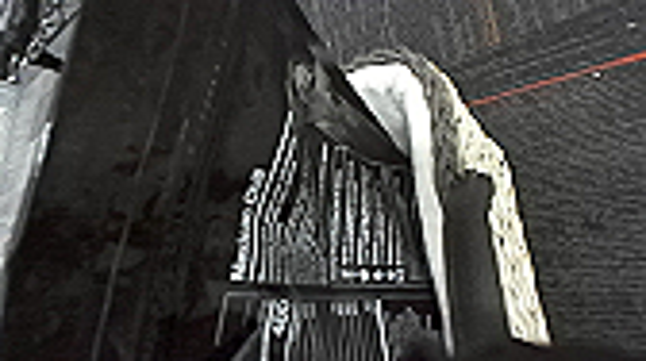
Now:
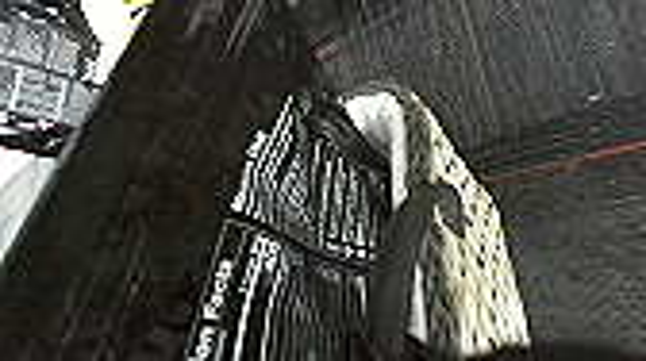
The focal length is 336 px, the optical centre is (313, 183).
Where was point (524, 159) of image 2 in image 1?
[531, 72]
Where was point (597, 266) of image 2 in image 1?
[630, 211]
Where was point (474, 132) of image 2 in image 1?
[466, 43]
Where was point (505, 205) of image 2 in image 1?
[503, 134]
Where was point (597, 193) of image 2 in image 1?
[634, 109]
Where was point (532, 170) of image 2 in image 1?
[541, 86]
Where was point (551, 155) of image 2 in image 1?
[569, 64]
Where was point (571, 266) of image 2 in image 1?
[590, 212]
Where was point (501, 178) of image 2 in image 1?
[498, 99]
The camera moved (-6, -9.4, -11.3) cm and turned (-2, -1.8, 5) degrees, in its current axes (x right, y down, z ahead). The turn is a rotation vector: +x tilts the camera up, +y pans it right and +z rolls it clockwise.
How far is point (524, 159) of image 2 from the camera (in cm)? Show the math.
Match in image 1: (531, 72)
Lens distortion: small
With the camera's turn undone = (531, 72) rotated by (2, 1.8, -5) degrees = (538, 37)
Disparity in y = 37 - 159 = -122 px
Pixels from centre = 37 - 183 = -146 px
Depth = (focal length * move down - pixels from centre * move ahead) / disparity = (336 * (-9.4) - (-146) * (-11.3)) / (-122) = (-3158.4 - 1649.8) / (-122) = -4808.2 / (-122) = 39.4 cm
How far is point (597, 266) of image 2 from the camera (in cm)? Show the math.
Match in image 1: (630, 211)
Lens distortion: small
With the camera's turn undone = (630, 211) rotated by (2, 1.8, -5) degrees = (651, 171)
Disparity in y = 171 - 266 = -95 px
Pixels from centre = 171 - 183 = -12 px
Depth = (focal length * move down - pixels from centre * move ahead) / disparity = (336 * (-9.4) - (-12) * (-11.3)) / (-95) = (-3158.4 - 135.6) / (-95) = -3294 / (-95) = 34.7 cm
